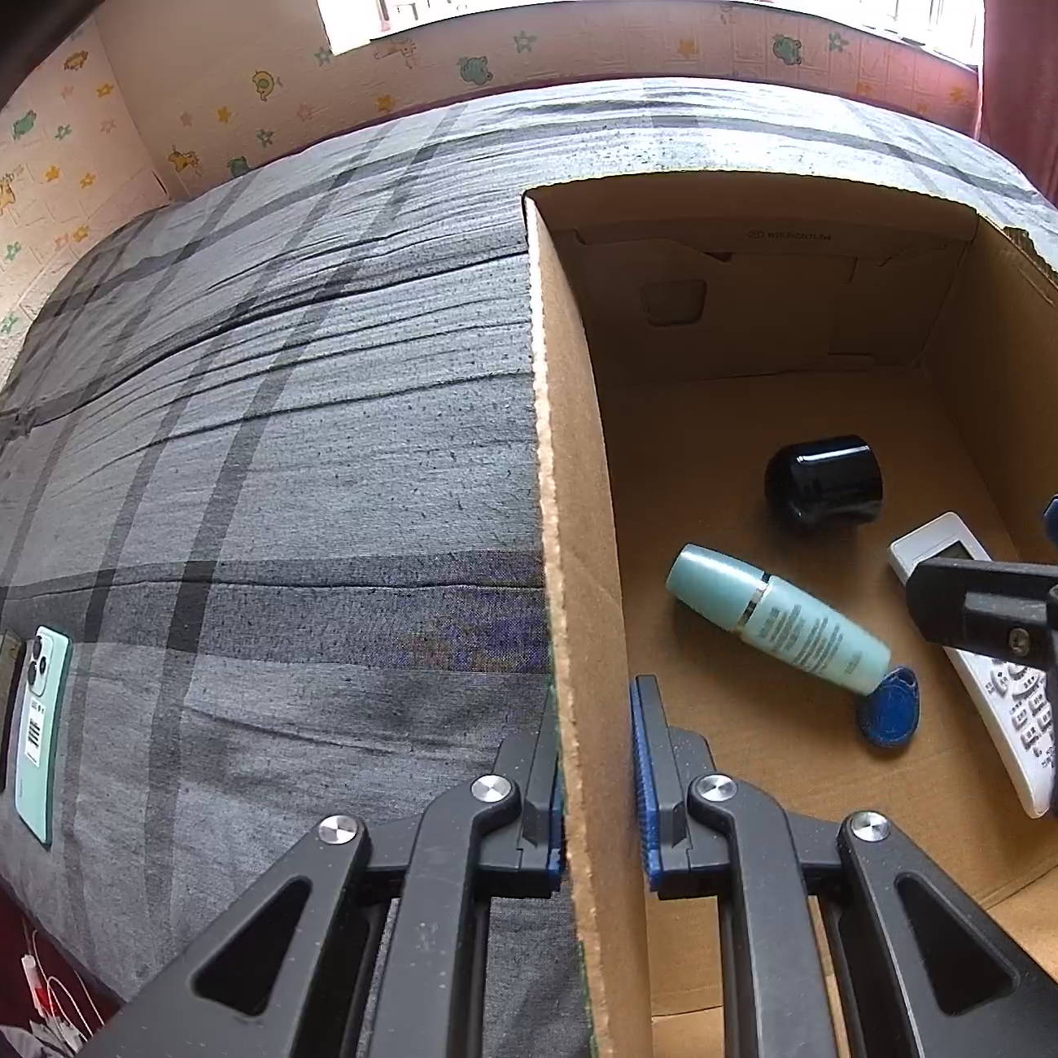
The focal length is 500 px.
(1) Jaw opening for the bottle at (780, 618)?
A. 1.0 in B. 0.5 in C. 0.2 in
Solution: A
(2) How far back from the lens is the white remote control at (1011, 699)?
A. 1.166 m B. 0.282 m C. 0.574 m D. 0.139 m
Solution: D
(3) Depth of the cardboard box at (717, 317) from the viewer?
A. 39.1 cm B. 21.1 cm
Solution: B
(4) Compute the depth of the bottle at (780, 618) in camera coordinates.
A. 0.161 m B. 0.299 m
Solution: A
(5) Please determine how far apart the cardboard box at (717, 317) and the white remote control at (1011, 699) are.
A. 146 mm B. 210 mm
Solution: B
